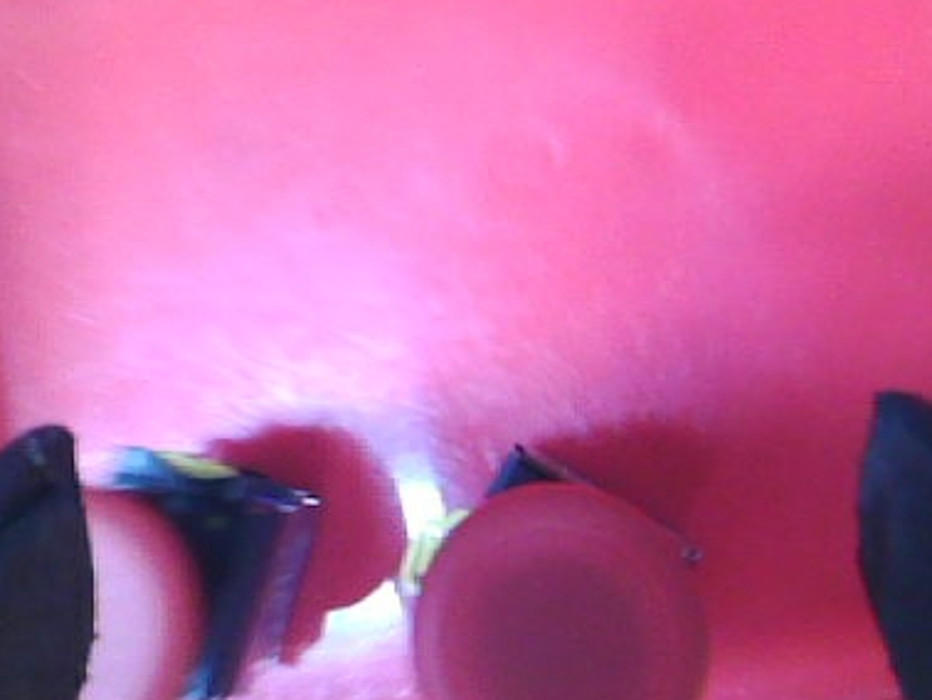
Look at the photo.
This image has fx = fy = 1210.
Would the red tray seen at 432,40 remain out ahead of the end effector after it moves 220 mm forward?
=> no
